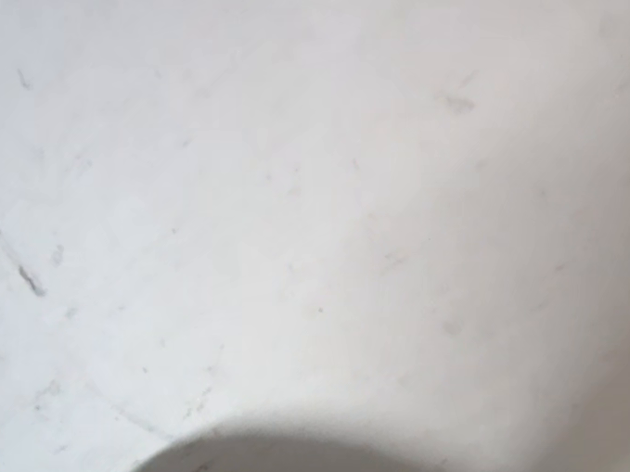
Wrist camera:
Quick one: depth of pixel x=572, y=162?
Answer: 8.3 centimetres
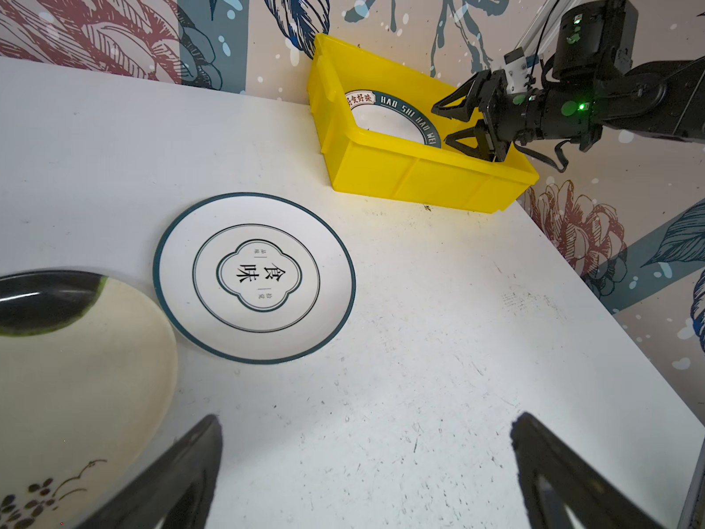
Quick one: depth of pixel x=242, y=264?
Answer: 30.2 centimetres
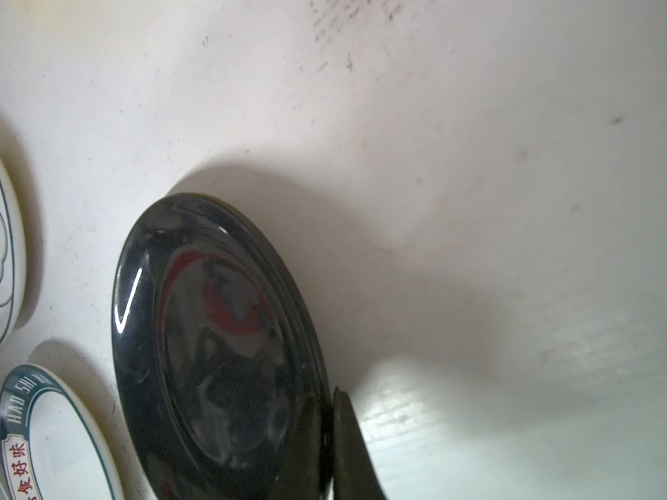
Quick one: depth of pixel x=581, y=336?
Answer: 8.5 centimetres
